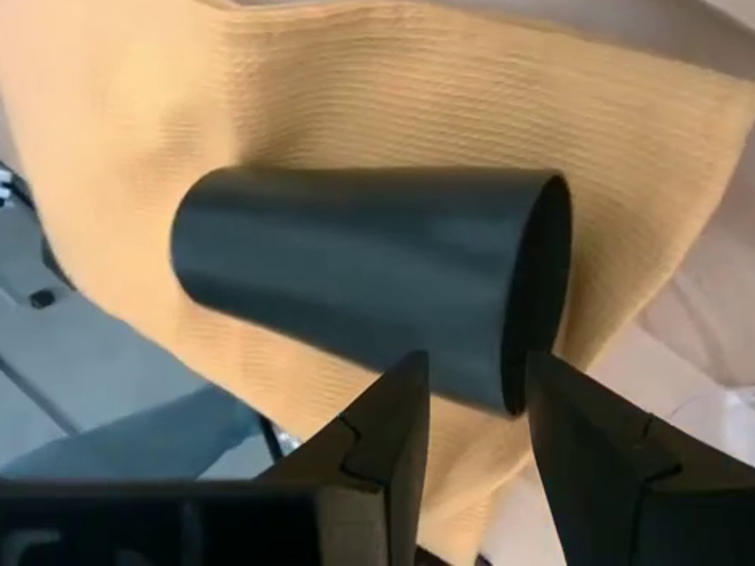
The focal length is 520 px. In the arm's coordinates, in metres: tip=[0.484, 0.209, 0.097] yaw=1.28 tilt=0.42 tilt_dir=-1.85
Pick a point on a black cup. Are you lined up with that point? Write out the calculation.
Black cup: at (368, 279)
Going straight down, the gripper lands at: (519, 322)
Offset right in the picture ≈ -0.044 m
Offset up in the picture ≈ 0.005 m
Picture right, in the arm's axes = (cos(yaw), sin(yaw)) = (cos(1.28), sin(1.28)) = (0.287, 0.958)
Picture up, in the arm's axes = (-sin(yaw), cos(yaw)) = (-0.958, 0.287)
Move = offset right · picture right + offset up · picture up = -0.044 · (0.287, 0.958) + 0.005 · (-0.958, 0.287) = (-0.017, -0.041) m
New position = tip + move = (0.484, 0.209) + (-0.017, -0.041) = (0.467, 0.168) m
Length of the move = √((-0.017)² + (-0.041)²) = 0.044 m
Lined up (within 0.02 m)? 0.044 ≥ 0.02, so no
